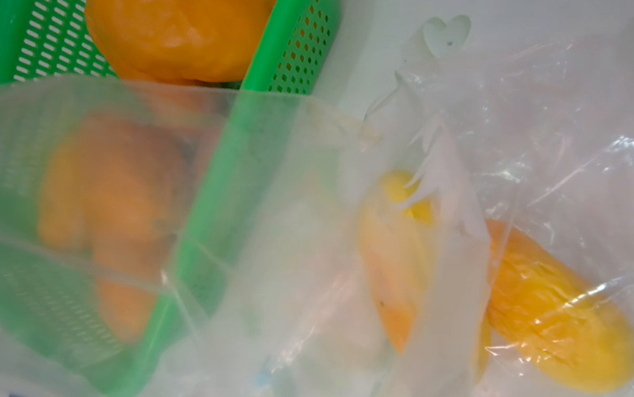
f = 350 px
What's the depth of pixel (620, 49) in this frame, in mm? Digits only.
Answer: 213
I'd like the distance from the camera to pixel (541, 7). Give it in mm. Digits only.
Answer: 237
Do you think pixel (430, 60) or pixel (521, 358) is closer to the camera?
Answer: pixel (521, 358)
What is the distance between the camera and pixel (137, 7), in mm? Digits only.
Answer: 245
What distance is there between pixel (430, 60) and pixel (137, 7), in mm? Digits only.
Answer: 194
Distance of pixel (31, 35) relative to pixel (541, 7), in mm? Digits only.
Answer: 401
